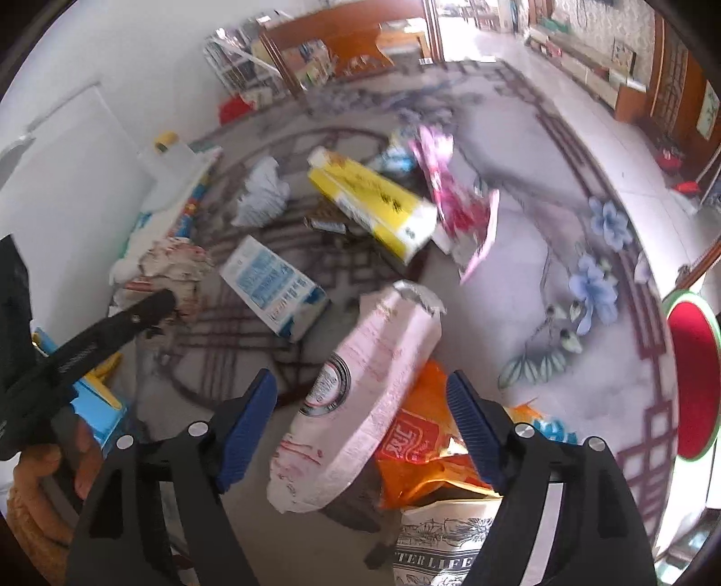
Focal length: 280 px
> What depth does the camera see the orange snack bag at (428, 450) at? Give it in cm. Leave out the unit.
14.0
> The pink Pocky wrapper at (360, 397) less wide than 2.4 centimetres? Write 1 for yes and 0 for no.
0
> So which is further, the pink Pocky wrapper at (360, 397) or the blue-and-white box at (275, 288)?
blue-and-white box
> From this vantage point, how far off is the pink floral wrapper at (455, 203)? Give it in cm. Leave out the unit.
22.0
